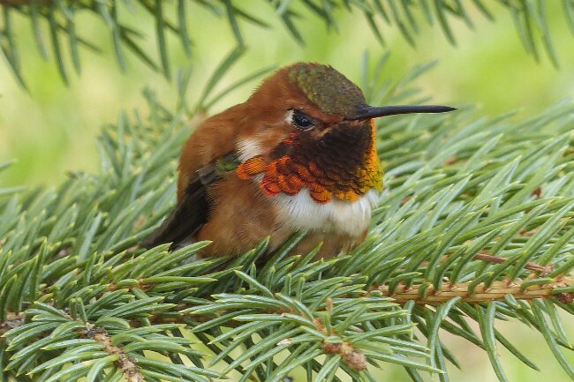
The camera sees the hummingbird at a depth of 8.5 inches.
The range from the camera to point [185, 178] is 8.9 inches.
The depth at point [227, 216] is 8.5 inches.
Measured from the camera, the farther of point [220, 191] and point [455, 319] is point [220, 191].
